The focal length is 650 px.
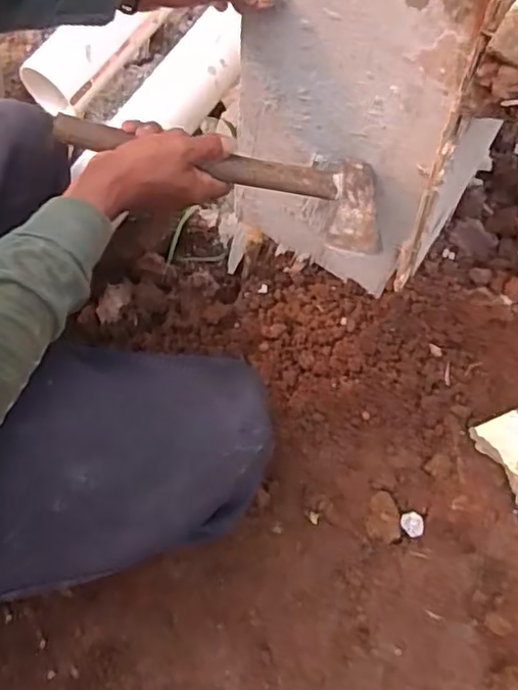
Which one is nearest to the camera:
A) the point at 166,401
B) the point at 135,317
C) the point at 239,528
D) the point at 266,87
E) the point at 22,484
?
the point at 22,484

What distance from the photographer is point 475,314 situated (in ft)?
2.217

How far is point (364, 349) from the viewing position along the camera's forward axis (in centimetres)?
70.5

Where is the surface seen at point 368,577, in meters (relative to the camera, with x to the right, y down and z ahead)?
(0.102, 0.219, 0.629)

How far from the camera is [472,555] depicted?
629mm

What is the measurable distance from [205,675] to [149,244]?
20.13 inches

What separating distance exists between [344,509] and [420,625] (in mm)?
119

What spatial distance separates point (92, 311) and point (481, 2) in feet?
1.970

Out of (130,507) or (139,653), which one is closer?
(130,507)

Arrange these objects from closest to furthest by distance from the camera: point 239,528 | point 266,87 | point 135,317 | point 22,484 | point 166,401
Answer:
point 22,484 < point 166,401 < point 266,87 < point 239,528 < point 135,317

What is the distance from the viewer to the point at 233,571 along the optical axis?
654mm

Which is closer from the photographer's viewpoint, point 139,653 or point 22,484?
point 22,484

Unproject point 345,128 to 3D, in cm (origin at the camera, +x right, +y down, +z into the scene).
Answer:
(7.7, -19.5, 57.5)

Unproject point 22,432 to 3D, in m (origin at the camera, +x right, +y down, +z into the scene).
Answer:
(-0.172, 0.063, 0.466)

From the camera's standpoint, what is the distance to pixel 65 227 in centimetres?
46.9

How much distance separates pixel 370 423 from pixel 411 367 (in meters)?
0.073

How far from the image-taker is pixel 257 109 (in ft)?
2.045

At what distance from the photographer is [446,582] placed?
2.046 feet

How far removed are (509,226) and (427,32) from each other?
11.15 inches

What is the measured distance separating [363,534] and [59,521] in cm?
30.3

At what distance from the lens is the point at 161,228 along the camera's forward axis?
876mm

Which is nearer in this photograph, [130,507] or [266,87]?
[130,507]

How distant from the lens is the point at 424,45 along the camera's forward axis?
0.457m
